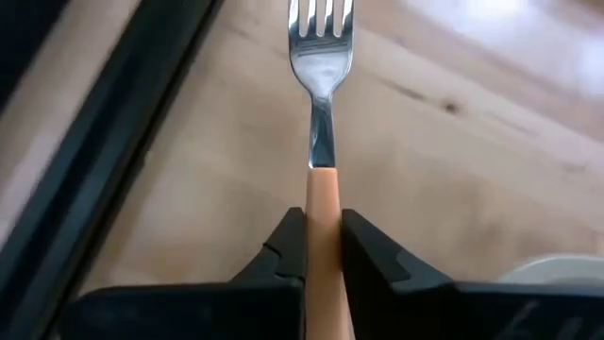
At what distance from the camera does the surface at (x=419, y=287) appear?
5.7 centimetres

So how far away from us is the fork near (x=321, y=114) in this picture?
10.5 centimetres

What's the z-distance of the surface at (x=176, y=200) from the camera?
14.5 centimetres

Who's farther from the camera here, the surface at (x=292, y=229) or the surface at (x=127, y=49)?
the surface at (x=127, y=49)

